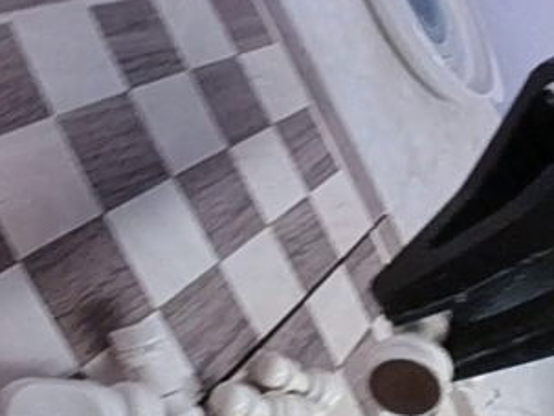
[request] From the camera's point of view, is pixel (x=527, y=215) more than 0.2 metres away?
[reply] nope
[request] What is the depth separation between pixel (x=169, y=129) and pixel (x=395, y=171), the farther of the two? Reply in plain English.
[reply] Roughly 0.171 metres.
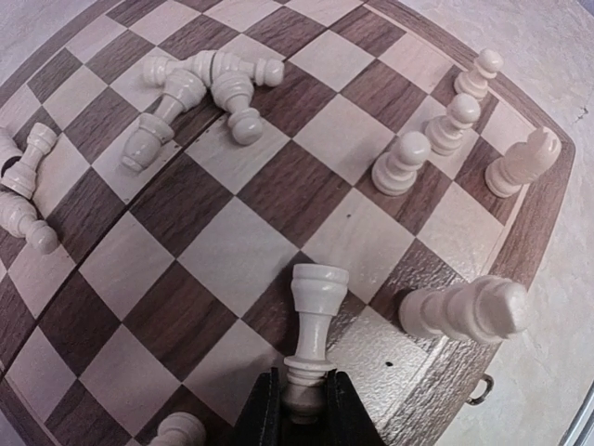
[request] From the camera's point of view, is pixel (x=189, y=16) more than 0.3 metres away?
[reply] nope
